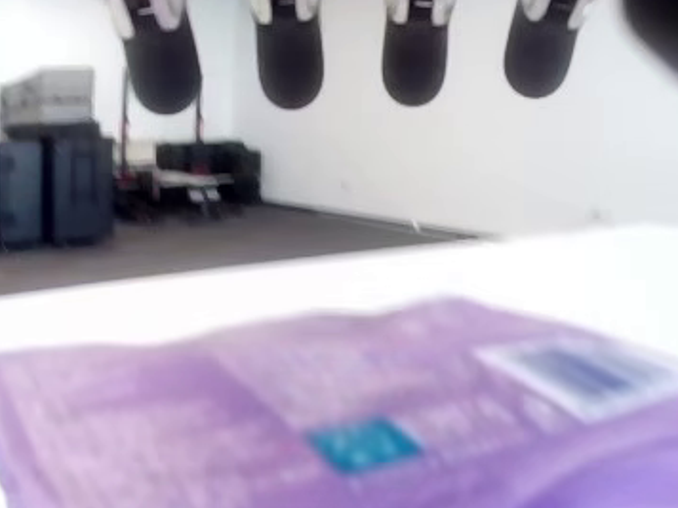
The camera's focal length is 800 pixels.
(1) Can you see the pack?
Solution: Yes.
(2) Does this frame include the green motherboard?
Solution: No.
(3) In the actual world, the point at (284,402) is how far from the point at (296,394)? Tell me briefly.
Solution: 3 mm or so.
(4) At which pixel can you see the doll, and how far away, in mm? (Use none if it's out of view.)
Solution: none
